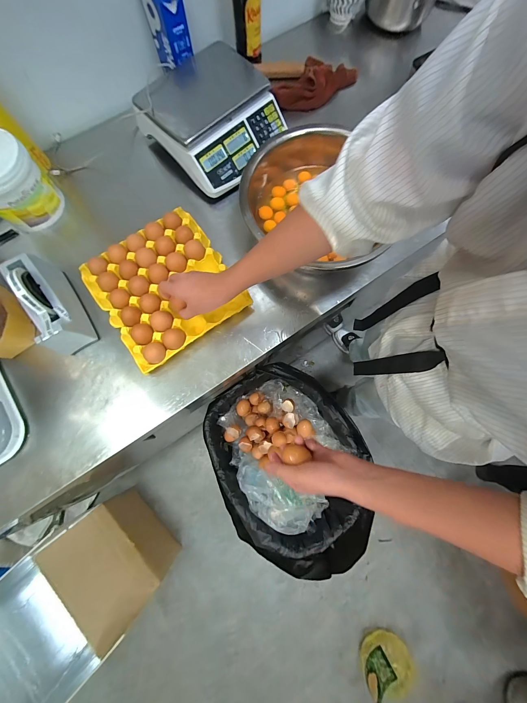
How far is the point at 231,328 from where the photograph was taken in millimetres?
636

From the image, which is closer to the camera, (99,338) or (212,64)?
(99,338)

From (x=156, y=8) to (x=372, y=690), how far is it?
8.099ft

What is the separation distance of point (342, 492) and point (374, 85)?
125.6cm

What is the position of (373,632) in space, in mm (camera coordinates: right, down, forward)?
(533, 1361, 1300)

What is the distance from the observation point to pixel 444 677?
1.276m

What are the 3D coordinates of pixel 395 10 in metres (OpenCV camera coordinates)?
(0.431, -1.116, 0.878)

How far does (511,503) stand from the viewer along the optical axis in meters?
0.325

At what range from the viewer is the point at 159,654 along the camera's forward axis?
1229 millimetres

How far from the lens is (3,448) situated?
1.862 feet

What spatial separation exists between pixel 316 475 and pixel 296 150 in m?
0.738

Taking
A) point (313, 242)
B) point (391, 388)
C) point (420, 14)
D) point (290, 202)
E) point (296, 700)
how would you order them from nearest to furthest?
point (313, 242) < point (391, 388) < point (290, 202) < point (420, 14) < point (296, 700)

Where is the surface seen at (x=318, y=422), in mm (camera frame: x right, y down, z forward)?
(186, 241, 910)

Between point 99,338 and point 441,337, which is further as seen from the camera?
point 99,338

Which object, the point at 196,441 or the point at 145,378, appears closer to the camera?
the point at 145,378

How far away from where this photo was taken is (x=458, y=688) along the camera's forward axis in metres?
1.265

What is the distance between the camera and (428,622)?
1347 mm

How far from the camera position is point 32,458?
0.572 m

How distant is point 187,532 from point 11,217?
4.579ft

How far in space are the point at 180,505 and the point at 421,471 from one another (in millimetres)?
1265

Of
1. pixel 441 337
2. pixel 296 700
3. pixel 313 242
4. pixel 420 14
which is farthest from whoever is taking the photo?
pixel 296 700

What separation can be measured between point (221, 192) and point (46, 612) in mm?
1813

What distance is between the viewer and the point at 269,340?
0.631 m
